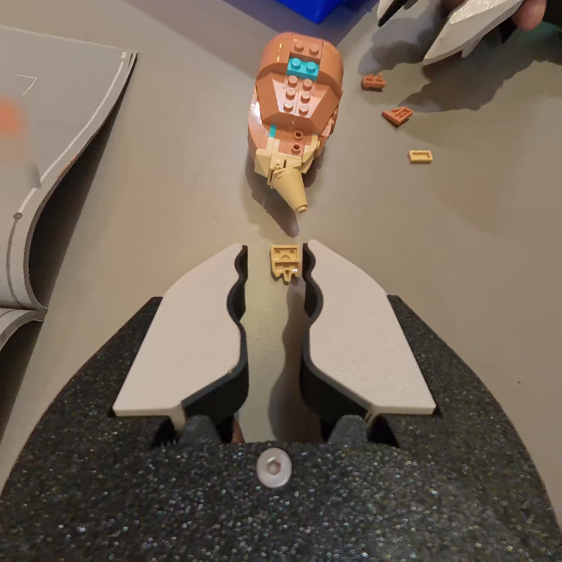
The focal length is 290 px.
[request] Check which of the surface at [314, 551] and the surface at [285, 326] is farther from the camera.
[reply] surface at [285, 326]
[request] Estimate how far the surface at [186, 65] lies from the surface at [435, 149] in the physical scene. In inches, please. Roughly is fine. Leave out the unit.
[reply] 7
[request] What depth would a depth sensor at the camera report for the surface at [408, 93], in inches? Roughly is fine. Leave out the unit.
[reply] 9
